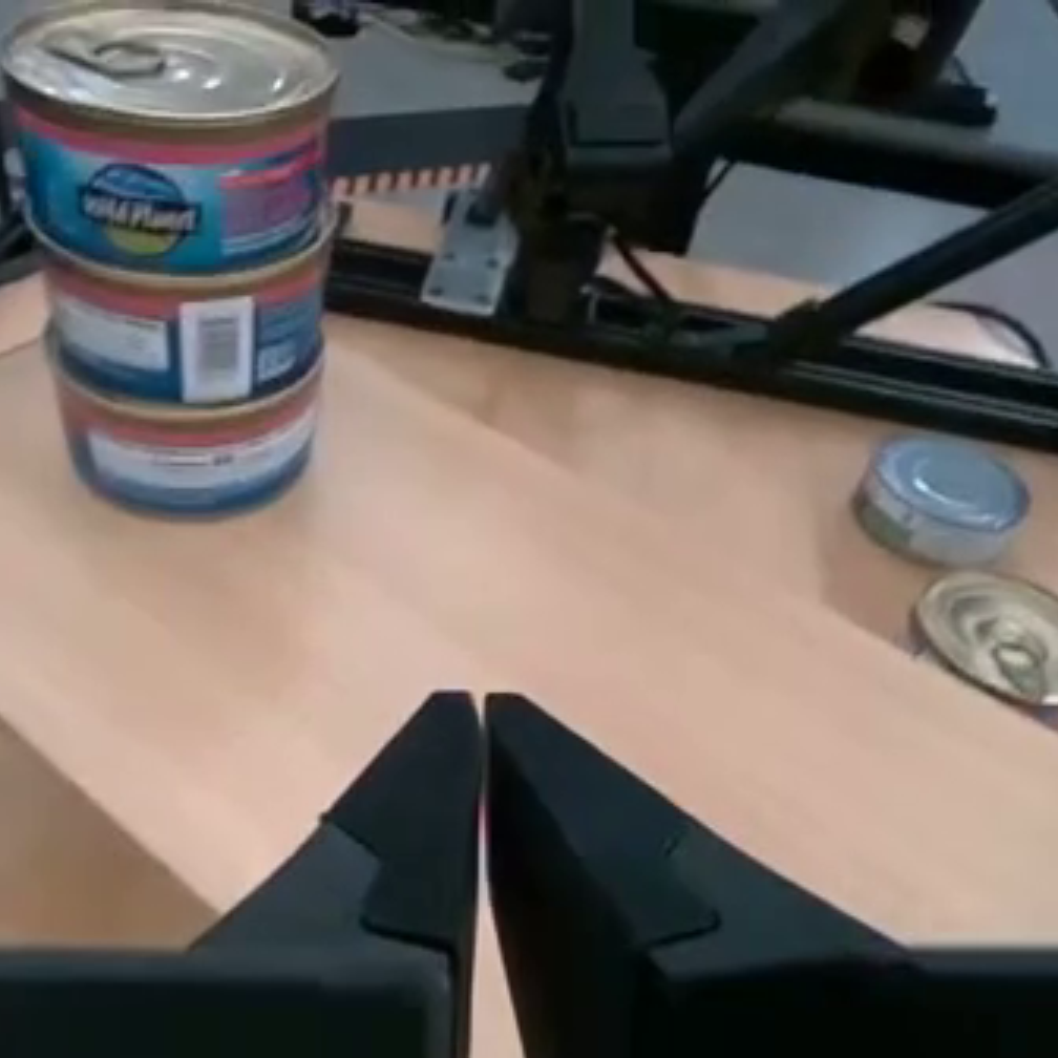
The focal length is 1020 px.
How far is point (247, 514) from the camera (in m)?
0.325
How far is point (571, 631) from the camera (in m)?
0.300
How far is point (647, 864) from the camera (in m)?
0.069
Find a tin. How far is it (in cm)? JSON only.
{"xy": [171, 92], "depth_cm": 23.8}
